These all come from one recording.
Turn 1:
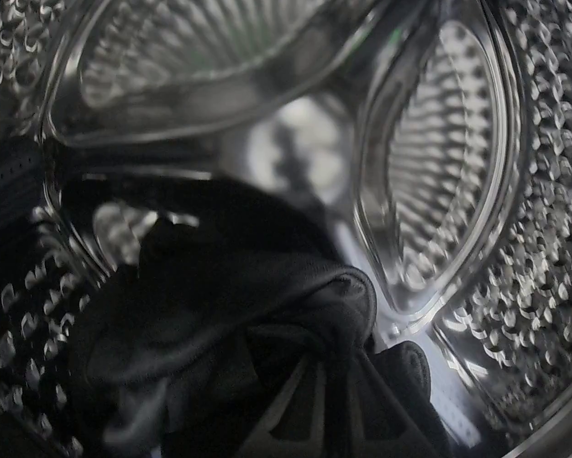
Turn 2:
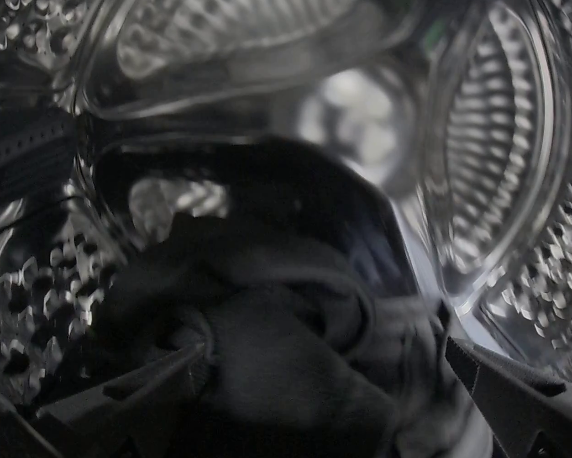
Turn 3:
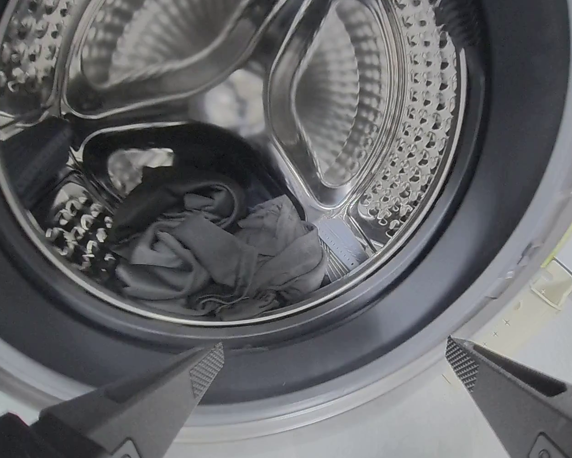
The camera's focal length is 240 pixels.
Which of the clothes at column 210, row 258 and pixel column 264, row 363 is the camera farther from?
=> The clothes at column 210, row 258
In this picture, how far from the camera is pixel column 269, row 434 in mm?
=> About 195 mm
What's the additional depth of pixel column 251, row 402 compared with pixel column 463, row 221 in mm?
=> About 22 mm
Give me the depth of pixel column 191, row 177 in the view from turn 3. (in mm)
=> About 251 mm
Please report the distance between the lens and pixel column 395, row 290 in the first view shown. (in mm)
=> About 235 mm
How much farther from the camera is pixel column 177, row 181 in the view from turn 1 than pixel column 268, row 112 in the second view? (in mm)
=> 29 mm
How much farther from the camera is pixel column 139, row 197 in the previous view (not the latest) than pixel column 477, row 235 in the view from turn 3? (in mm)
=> 95 mm
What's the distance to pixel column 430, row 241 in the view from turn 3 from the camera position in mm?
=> About 152 mm
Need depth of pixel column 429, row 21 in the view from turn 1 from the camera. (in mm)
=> About 137 mm
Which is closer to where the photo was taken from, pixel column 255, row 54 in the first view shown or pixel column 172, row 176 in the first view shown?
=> Pixel column 255, row 54 in the first view shown
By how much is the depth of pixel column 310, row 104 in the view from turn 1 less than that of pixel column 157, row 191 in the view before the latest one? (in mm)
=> 58 mm
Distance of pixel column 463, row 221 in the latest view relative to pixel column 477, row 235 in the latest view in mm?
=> About 16 mm
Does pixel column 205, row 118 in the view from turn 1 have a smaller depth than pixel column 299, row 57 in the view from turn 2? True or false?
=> False
